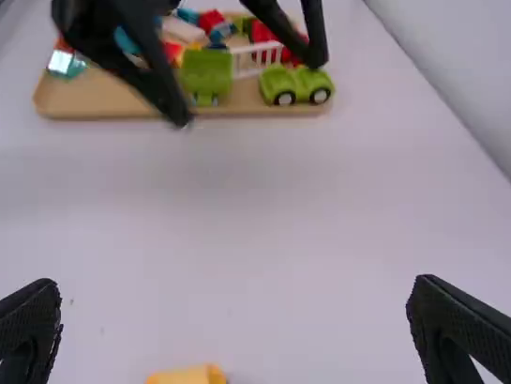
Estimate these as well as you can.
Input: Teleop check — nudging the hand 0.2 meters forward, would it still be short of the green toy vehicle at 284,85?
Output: Yep.
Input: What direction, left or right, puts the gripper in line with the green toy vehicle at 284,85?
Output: right
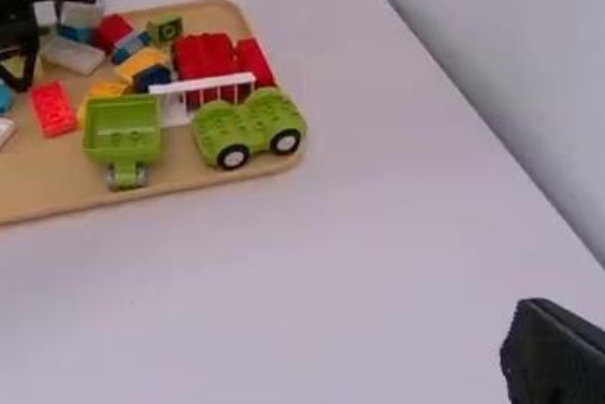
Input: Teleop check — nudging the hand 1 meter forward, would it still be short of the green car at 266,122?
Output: Nope.
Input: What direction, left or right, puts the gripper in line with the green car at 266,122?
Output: right
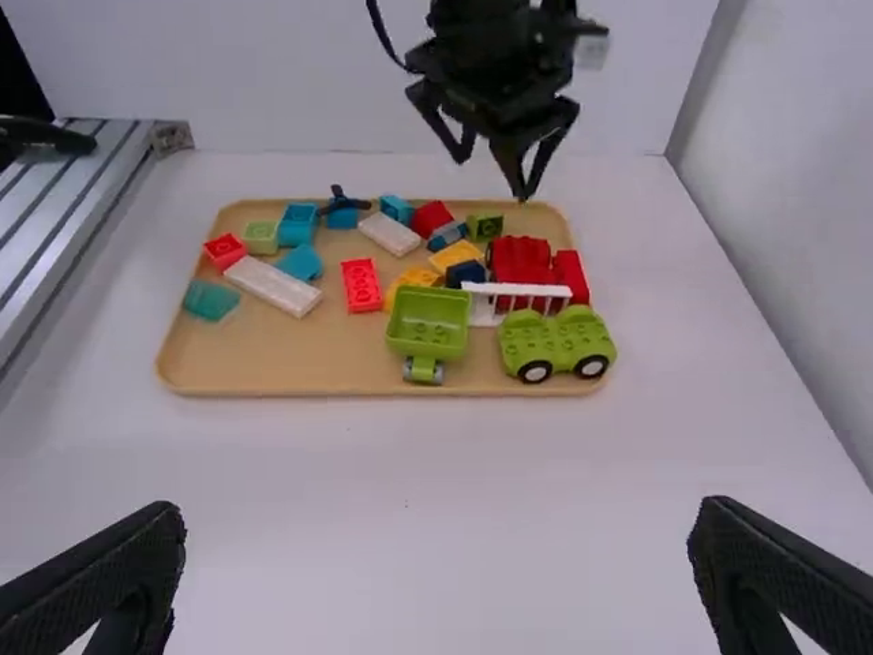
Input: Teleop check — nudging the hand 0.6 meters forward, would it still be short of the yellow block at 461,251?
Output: Nope.
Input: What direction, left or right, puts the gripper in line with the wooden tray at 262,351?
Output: left
